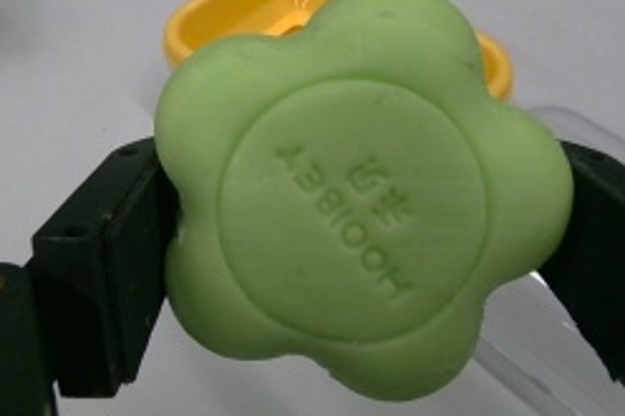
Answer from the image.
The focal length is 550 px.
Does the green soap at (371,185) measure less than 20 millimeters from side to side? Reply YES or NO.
NO
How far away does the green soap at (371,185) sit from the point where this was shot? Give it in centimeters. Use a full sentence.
Looking through the camera, the green soap at (371,185) is about 7.3 centimeters away.
